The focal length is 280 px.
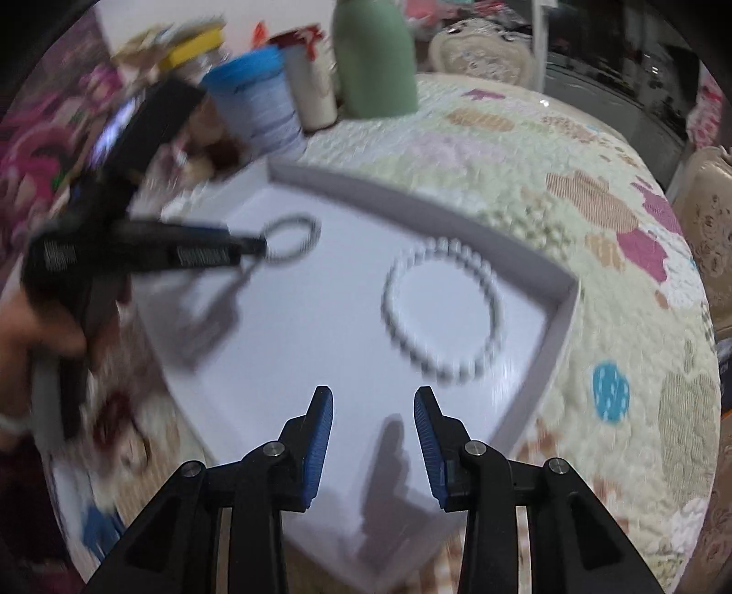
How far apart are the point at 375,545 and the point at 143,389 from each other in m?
0.220

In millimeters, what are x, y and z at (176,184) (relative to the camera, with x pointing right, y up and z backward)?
(-274, 199, -299)

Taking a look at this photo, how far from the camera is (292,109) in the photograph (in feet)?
0.932

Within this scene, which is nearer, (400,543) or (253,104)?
(400,543)

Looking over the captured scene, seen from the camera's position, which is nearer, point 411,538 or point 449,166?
point 411,538

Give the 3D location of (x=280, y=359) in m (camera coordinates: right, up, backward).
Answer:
(-0.057, -0.024, -0.177)

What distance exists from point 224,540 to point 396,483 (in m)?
0.118

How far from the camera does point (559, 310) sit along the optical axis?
16.1cm

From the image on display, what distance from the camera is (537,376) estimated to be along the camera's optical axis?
0.133 metres

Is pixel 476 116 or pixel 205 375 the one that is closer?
pixel 205 375

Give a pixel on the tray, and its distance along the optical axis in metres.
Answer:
(555, 315), 0.163 metres

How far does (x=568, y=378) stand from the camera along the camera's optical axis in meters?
0.142

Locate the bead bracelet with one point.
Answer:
(441, 315)

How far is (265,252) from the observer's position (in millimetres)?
211

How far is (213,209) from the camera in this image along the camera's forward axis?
0.264m

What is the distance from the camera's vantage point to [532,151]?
0.280 m

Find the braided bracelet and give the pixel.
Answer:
(293, 238)

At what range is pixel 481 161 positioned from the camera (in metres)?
0.270

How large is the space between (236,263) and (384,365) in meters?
0.104

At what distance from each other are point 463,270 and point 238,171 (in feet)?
1.194
